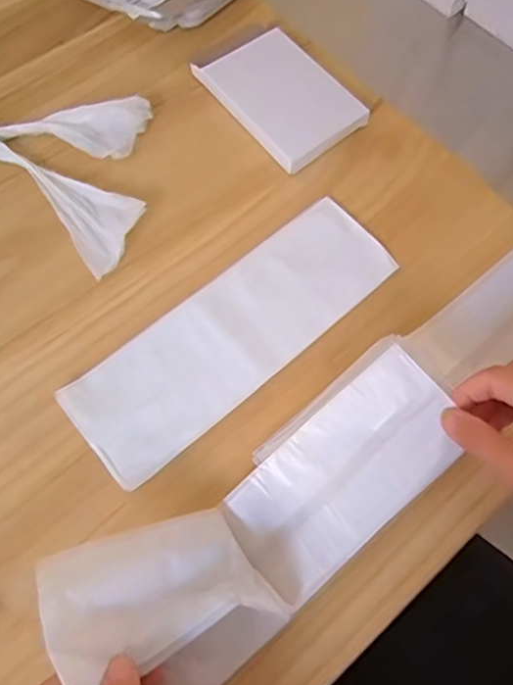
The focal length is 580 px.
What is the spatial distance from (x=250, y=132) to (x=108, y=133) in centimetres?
11.7

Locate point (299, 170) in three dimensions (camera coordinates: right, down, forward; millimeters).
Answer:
(35, -142, 465)

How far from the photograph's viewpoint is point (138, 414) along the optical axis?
0.397 metres

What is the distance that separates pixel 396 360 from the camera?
1.130ft

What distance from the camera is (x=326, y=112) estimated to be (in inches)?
18.42

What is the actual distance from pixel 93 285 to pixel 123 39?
26.1 cm

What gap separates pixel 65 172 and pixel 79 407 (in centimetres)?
20.1

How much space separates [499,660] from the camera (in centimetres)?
37.4

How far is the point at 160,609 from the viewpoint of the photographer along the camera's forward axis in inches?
12.63

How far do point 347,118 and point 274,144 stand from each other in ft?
0.214

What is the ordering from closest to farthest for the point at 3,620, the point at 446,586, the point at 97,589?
the point at 97,589 < the point at 3,620 < the point at 446,586

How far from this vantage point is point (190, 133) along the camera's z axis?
48.9 cm

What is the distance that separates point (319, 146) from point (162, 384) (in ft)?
0.750

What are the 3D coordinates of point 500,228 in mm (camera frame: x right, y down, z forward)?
(195, -91, 445)

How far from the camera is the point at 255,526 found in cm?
36.2

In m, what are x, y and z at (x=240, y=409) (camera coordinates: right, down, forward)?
(-0.011, 0.046, 0.405)

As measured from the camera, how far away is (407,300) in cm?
42.7

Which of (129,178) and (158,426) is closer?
(158,426)

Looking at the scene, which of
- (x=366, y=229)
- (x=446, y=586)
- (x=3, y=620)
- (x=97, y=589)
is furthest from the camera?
(x=366, y=229)

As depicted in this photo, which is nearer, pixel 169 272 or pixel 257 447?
pixel 257 447

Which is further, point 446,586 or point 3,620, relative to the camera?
point 446,586

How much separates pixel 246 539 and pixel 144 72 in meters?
0.415

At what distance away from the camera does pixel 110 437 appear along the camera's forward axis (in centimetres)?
39.2
